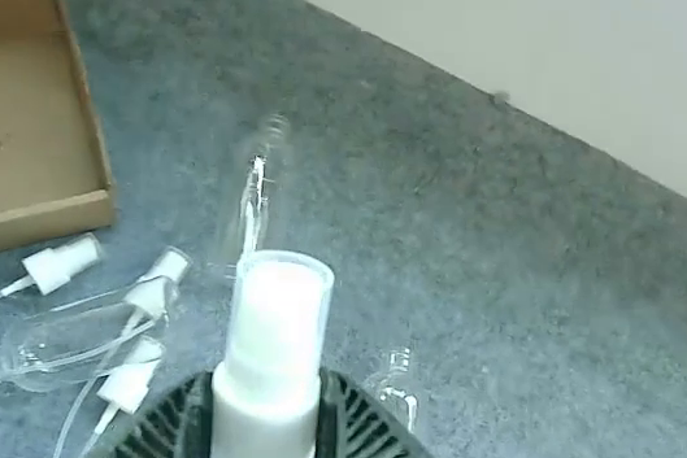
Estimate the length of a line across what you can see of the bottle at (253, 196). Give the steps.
Actual size ≈ 4.1 cm
Edges: (222, 191), (285, 202)
Size in pixels = √((285 − 222)² + (202 − 191)²) = 64 px
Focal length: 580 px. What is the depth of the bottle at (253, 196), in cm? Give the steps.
Distance from the camera = focal length × actual size / size in pixels = 580 × 4.1 / 64 = 37.2 cm
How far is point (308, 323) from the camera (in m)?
0.12
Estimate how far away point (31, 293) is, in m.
0.34
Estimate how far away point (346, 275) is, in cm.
36.9
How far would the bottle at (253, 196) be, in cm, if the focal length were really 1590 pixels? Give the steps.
Distance from the camera = focal length × actual size / size in pixels = 1590 × 4.1 / 64 = 101.9 cm
